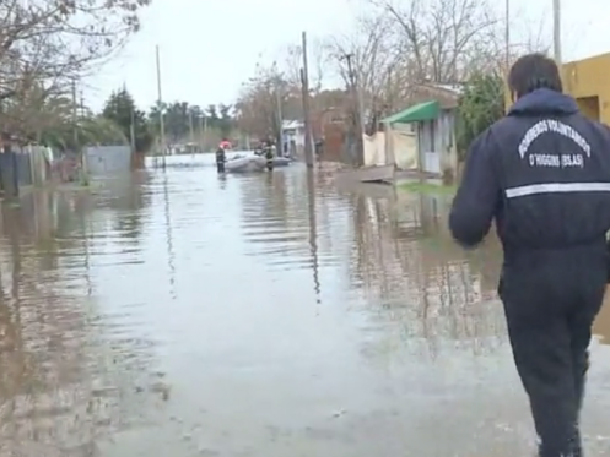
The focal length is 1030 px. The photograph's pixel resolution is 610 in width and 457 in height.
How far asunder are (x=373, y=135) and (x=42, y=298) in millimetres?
36355

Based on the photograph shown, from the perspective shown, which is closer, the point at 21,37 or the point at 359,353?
the point at 359,353

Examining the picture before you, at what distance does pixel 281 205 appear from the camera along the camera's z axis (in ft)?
79.8

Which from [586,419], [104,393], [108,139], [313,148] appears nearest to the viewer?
[586,419]

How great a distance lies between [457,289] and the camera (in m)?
10.2

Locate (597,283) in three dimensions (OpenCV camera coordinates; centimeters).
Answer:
(111, 21, 386)

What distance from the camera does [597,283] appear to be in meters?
3.86

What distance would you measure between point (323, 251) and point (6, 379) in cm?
719

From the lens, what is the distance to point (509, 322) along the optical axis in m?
3.98

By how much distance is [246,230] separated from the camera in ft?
58.5

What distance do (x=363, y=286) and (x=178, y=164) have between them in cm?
6608

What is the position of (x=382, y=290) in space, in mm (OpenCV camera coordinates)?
(779, 630, 10360)

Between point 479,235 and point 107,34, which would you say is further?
point 107,34

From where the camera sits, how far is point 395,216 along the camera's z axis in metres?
19.6

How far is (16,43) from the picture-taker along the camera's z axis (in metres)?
23.4

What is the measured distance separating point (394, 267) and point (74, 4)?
957 centimetres

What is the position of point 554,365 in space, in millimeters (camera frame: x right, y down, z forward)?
(958, 529, 3931)

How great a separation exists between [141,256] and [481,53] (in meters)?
33.9

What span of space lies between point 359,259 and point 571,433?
909cm

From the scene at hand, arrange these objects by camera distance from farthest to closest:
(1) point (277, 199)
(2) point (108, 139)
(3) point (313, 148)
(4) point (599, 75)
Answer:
(2) point (108, 139) > (3) point (313, 148) > (1) point (277, 199) > (4) point (599, 75)

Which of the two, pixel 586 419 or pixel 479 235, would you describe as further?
pixel 586 419

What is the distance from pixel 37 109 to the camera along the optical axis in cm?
3509

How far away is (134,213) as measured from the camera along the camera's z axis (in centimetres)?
2411
